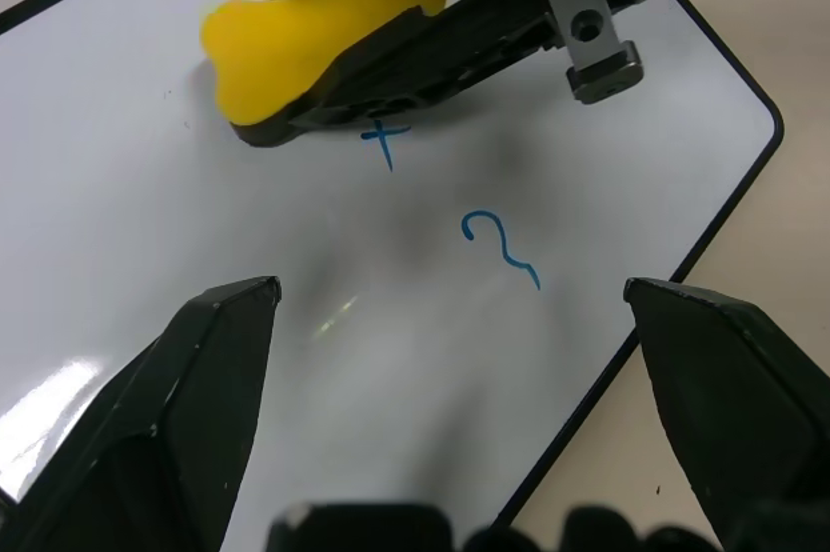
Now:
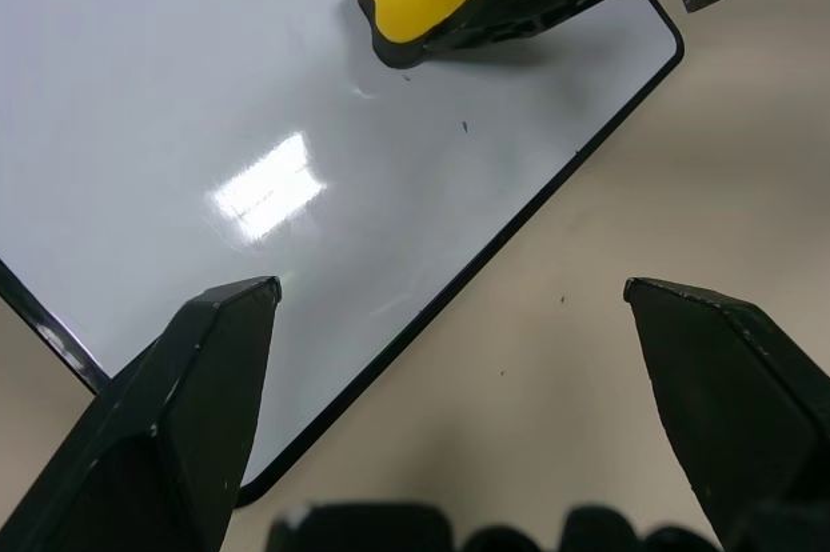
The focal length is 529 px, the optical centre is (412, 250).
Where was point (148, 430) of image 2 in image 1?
on the gripper
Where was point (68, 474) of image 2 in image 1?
on the gripper
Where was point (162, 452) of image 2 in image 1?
on the gripper
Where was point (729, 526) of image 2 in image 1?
on the gripper
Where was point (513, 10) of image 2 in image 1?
moved
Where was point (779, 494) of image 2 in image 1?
on the gripper
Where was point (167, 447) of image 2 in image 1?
on the gripper
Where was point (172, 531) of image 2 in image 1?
on the gripper
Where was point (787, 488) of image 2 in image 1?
on the gripper
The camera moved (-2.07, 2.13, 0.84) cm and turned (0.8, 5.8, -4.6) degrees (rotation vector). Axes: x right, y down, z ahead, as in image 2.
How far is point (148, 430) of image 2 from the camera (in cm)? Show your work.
Same point in image 1: it moves with the camera, so can't triangulate
Depth ≈ 5.7 cm
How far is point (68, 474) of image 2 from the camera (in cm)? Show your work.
Same point in image 1: it moves with the camera, so can't triangulate
Depth ≈ 5.4 cm
